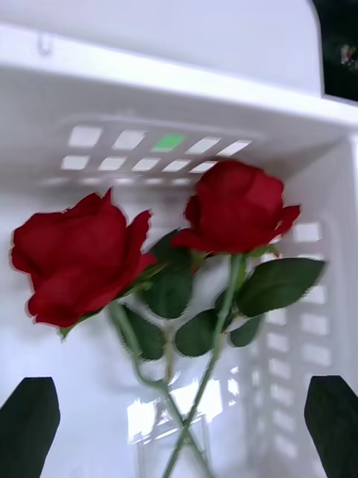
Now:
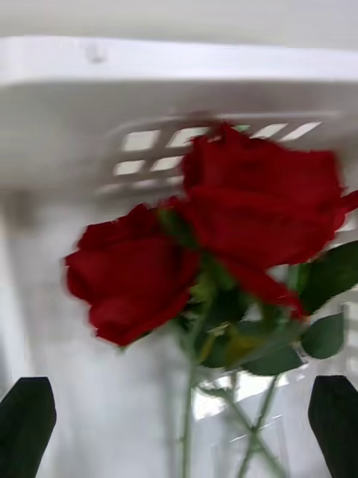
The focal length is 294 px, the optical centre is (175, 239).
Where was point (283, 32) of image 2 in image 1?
[236, 59]
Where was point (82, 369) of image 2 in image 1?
[13, 358]
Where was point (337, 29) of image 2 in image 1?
[282, 65]
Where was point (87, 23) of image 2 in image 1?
[51, 19]
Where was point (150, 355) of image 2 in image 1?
[86, 347]
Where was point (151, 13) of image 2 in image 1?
[115, 21]
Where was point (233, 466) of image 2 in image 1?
[162, 461]
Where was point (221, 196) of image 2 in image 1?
moved
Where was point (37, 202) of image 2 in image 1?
out of view
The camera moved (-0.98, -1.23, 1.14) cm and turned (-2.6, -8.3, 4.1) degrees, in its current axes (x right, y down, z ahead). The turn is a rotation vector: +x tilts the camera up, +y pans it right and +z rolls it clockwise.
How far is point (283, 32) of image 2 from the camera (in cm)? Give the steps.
In image 1: (236, 59)
Lens distortion: too large to triangulate
Estimated depth ≈ 27.0 cm
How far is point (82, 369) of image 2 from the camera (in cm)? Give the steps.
In image 1: (13, 358)
Lens distortion: small
Without the rotation = (13, 358) rotated by (2.6, 8.3, -4.1) degrees = (74, 345)
Disparity in y = 345 - 369 = -24 px
Pixels from centre = 345 - 239 = 106 px
Depth = (focal length * move down - pixels from centre * move ahead) / disparity = (294 * (-1.23) - 106 * 1.14) / (-24) = (-361.62 - 120.84) / (-24) = -482.46 / (-24) = 20.1 cm
